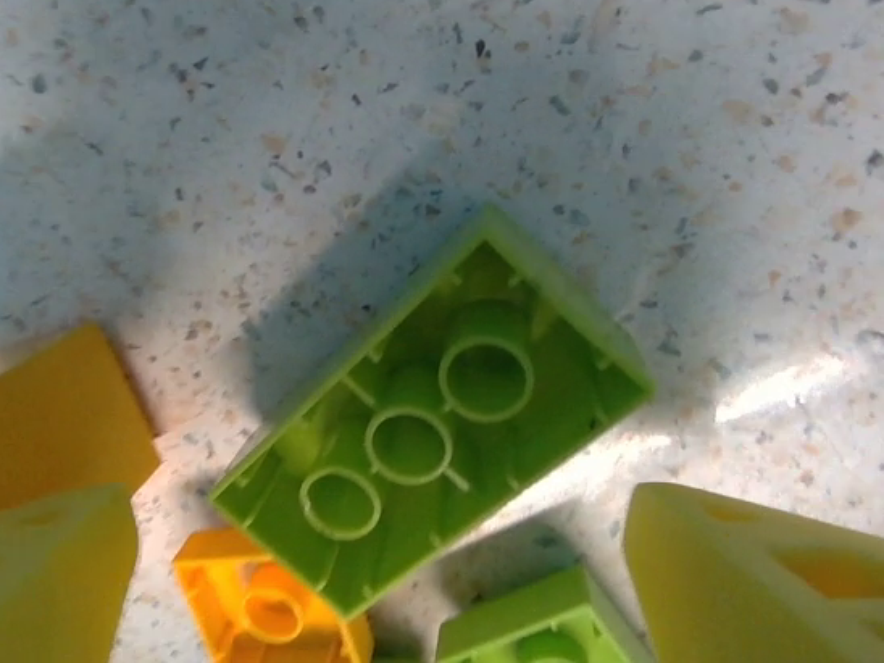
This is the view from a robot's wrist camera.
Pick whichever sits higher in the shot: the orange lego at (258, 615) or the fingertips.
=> In the shot, the fingertips appear higher than the orange lego at (258, 615).
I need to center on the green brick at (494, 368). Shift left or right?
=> I'm going with right.
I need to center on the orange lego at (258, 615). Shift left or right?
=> I'm going with left.
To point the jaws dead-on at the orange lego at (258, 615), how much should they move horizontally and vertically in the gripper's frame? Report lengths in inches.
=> Shift 0.9 in left and 1.7 in down.
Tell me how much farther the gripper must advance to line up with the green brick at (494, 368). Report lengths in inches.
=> Estimated 0.3 in.
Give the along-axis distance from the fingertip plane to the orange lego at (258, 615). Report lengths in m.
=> Roughly 0.014 m ahead of the tips.
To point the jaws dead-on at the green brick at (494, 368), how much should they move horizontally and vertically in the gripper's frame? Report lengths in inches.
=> Shift 0.7 in right and 0.8 in up.
